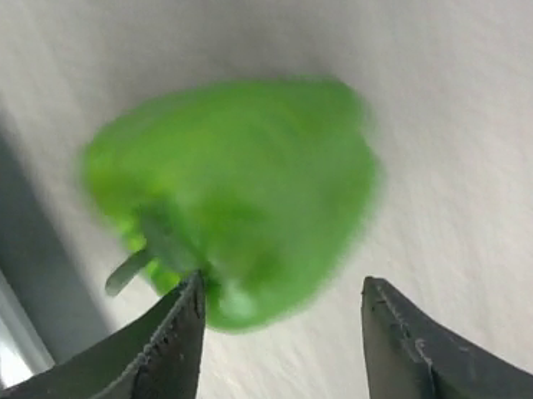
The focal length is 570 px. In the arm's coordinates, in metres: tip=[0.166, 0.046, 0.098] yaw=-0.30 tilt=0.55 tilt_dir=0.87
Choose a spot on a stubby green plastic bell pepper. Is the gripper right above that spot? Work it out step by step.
Stubby green plastic bell pepper: pixel (240, 182)
Where the gripper would land: (273, 255)
Gap right in the picture ~ -0.007 m
Gap up in the picture ~ 0.020 m
Picture right, in the arm's axes = (cos(yaw), sin(yaw)) = (cos(-0.30), sin(-0.30)) = (0.955, -0.296)
Picture up, in the arm's axes = (-sin(yaw), cos(yaw)) = (0.296, 0.955)
Move = gap right * picture right + gap up * picture up = -0.007 * (0.955, -0.296) + 0.020 * (0.296, 0.955) = (-0.001, 0.021) m
Target = tip + move = (0.166, 0.046) + (-0.001, 0.021) = (0.165, 0.067) m
Distance to move = sqrt((-0.001)**2 + 0.021**2) = 0.021 m
Lined up (within 0.02 m)? 0.021 >= 0.02, so no
